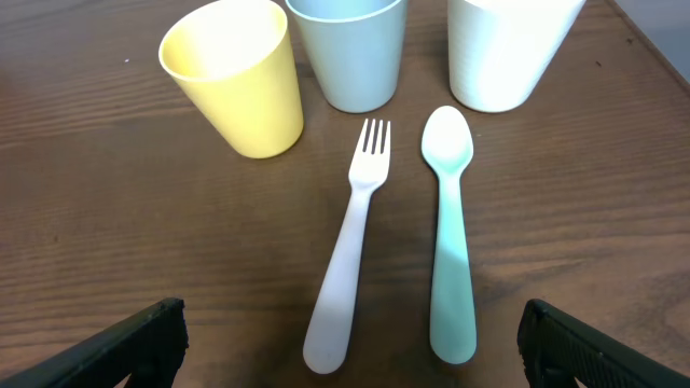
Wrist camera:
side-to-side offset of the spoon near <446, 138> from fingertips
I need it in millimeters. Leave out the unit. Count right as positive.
68
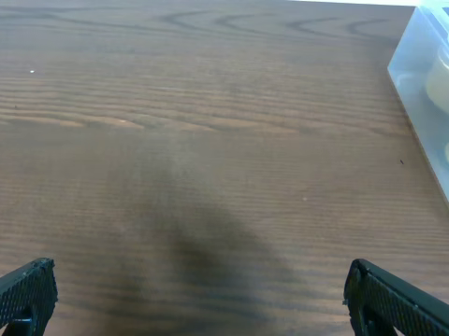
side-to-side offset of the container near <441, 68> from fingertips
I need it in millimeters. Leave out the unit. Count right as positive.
230
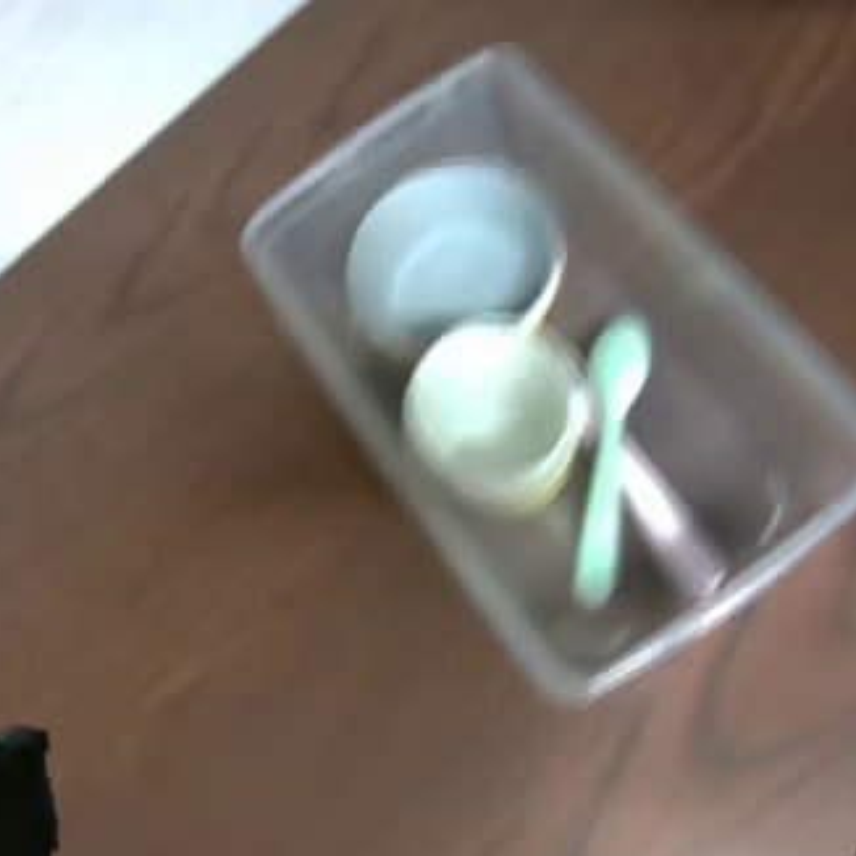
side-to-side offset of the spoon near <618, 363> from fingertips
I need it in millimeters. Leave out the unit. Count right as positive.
99
